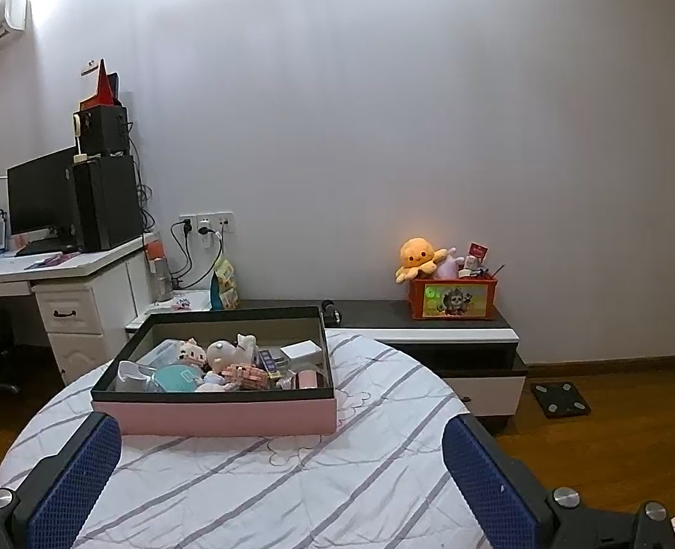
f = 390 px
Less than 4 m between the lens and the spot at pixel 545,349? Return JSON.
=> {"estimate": true}
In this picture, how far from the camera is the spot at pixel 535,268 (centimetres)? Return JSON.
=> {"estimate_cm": 157.1}
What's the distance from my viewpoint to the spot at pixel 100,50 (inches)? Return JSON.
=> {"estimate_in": 53.3}
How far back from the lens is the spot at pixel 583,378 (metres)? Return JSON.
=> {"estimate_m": 1.654}
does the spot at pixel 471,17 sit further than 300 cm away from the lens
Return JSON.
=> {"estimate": false}
